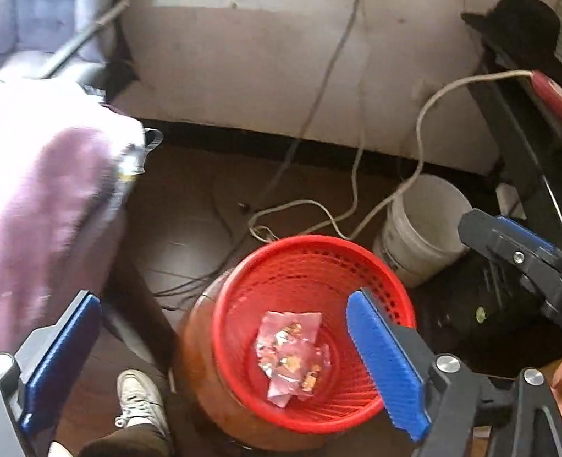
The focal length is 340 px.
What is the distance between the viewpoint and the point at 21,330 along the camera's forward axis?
0.402 ft

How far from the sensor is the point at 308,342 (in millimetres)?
424

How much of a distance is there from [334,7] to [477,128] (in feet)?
2.107

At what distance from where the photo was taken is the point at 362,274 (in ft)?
1.270

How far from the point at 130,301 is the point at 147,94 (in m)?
0.874

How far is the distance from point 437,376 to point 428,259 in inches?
32.50

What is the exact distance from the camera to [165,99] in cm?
102.5

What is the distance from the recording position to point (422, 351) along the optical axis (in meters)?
0.085

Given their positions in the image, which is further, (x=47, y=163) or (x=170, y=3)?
(x=170, y=3)

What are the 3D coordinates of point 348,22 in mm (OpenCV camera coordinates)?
(201, -534, 768)

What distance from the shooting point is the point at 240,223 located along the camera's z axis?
1.070 meters

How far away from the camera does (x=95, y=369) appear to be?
0.749 metres

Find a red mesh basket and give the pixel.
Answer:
[252, 290]

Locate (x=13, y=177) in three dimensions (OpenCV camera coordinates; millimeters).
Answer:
(-137, -25, 133)

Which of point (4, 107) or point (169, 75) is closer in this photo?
point (4, 107)

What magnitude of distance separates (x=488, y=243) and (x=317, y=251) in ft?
0.816

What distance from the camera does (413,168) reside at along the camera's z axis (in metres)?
1.177

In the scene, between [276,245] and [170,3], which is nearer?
[276,245]

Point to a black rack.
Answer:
(554, 136)
